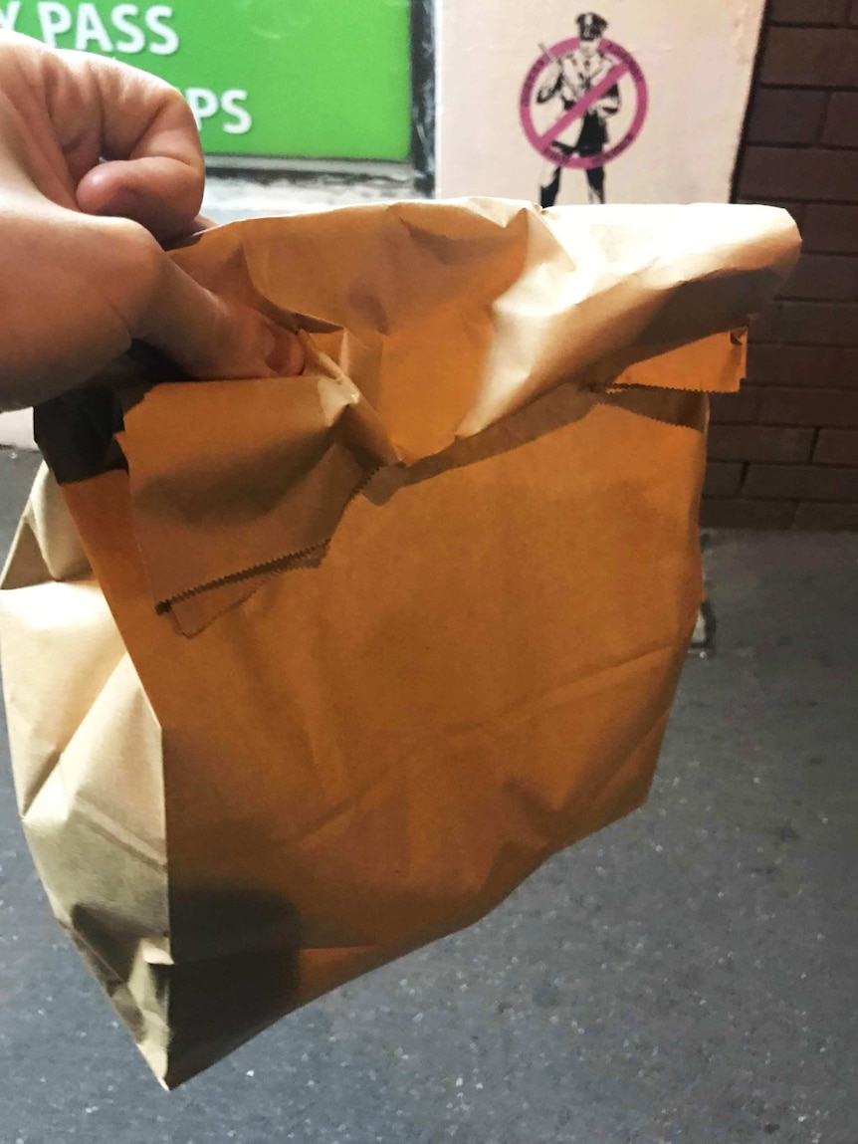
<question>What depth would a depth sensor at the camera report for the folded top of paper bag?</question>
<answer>473 millimeters</answer>
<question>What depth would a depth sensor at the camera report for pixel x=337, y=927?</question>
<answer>505 millimeters</answer>
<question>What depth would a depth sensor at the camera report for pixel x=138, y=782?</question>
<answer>461 millimeters</answer>
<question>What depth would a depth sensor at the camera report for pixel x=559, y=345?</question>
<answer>458 millimeters</answer>
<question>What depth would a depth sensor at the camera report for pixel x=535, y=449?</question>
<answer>492 millimeters</answer>
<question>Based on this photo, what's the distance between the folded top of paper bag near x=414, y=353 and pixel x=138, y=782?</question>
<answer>180 millimeters</answer>
